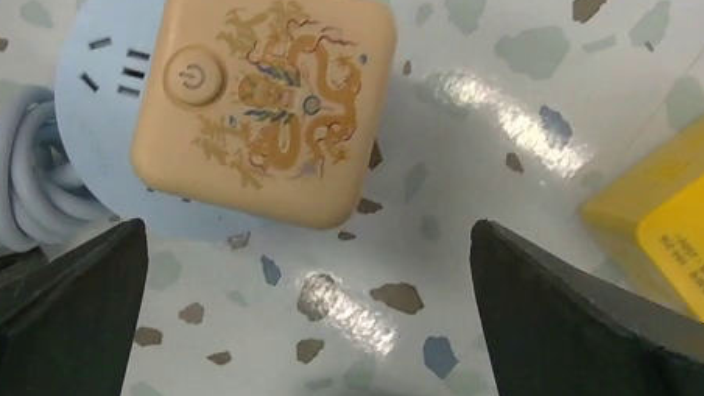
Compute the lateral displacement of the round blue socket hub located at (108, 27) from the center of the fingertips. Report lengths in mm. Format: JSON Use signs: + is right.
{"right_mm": -71}
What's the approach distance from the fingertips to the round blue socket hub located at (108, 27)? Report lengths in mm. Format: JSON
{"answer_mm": 94}
